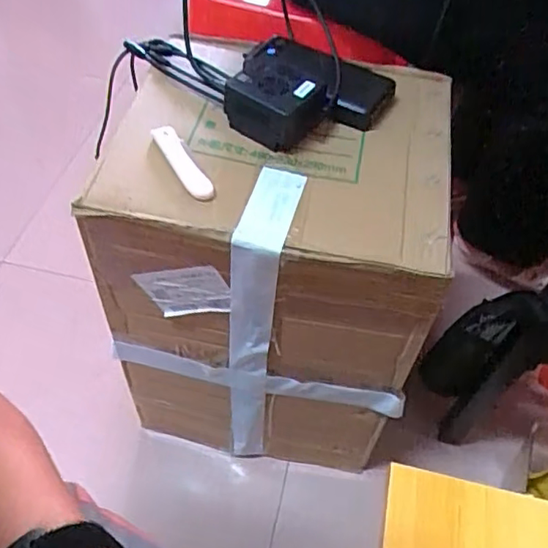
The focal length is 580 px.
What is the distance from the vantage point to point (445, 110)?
1.924 ft

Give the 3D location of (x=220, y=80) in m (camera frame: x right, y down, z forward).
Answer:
(-0.053, -0.192, 0.571)

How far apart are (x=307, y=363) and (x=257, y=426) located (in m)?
0.185

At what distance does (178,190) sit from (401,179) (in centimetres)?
20.7

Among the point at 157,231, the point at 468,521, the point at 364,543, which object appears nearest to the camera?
the point at 468,521

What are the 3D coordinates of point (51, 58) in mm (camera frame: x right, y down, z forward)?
(-493, -477, 1276)

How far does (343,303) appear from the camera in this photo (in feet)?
1.744

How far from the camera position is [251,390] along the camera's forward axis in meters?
0.691

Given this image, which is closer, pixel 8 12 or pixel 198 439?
pixel 198 439

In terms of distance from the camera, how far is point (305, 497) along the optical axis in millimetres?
840

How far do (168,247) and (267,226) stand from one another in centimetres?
9.3

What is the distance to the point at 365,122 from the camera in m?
0.578

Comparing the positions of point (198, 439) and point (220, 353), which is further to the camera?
point (198, 439)

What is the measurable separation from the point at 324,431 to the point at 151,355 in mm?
245

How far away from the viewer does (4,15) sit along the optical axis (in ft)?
4.331

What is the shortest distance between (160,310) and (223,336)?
7.2 centimetres

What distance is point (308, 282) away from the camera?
1.669 ft

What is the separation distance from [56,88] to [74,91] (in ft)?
0.190

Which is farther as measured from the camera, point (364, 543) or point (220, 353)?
point (364, 543)

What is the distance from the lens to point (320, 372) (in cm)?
63.5

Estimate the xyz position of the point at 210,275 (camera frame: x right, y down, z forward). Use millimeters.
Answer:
(-58, 1, 529)

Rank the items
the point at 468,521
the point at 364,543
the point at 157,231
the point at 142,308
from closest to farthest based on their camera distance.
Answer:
the point at 468,521 < the point at 157,231 < the point at 142,308 < the point at 364,543

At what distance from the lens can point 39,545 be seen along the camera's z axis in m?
0.259
